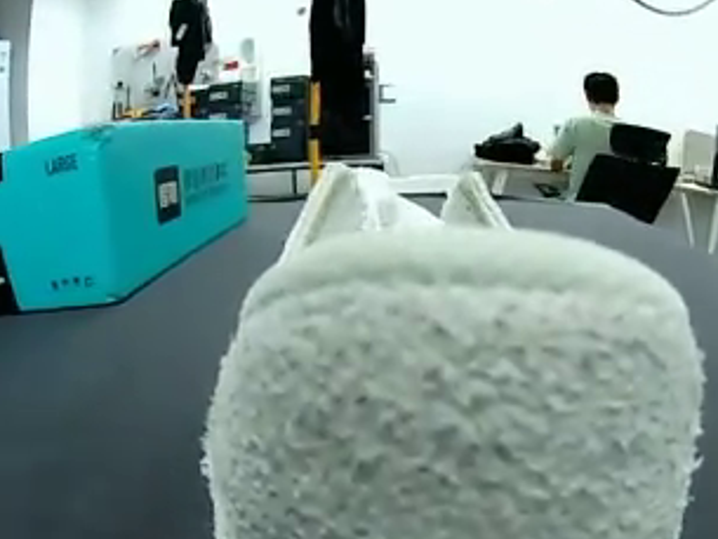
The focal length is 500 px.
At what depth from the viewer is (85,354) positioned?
0.310 meters

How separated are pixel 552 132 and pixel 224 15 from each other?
2308 millimetres

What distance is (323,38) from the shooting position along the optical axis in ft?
7.094

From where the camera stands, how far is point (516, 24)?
9.296 feet

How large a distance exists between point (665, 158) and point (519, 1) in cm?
158.3

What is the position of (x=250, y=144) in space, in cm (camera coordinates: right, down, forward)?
(-66.5, -77.0, 292.5)

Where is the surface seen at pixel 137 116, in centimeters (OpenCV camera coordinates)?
(-159.0, -114.7, 321.1)

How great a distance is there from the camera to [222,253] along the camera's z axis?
1.861 feet

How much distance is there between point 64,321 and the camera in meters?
0.382

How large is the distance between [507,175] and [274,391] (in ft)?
9.286

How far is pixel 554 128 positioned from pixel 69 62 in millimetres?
3459

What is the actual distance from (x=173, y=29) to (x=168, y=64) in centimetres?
84.7

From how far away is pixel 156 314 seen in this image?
377 mm

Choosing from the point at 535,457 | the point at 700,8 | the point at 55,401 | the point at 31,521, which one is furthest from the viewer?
the point at 700,8

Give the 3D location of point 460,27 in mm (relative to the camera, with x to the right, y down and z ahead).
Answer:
(566, -1576, 2874)

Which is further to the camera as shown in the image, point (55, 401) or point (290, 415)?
point (55, 401)

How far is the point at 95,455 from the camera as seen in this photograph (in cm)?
19.8

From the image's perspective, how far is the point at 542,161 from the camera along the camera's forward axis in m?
2.578

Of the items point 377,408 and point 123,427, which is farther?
point 123,427

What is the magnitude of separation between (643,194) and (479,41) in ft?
5.104

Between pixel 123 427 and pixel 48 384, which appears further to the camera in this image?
pixel 48 384

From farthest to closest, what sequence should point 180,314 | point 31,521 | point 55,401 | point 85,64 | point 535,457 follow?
point 85,64
point 180,314
point 55,401
point 31,521
point 535,457

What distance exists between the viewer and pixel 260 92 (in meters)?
2.891
